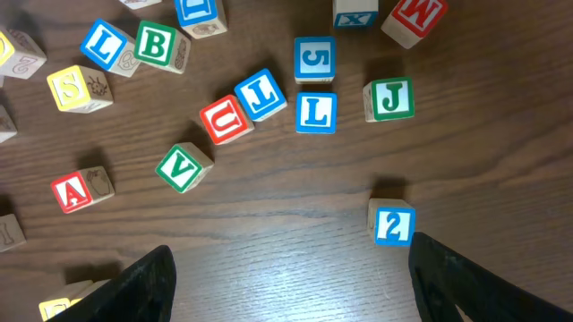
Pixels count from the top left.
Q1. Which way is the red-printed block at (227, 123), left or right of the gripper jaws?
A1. Left

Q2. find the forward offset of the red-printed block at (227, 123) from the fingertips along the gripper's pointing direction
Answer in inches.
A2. 5.6 inches

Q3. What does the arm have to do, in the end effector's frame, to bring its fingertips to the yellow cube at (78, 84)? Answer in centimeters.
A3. 16.6 centimeters left; 3.0 centimeters up; 16.2 centimeters forward

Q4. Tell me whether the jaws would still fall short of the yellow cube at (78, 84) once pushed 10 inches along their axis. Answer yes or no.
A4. No

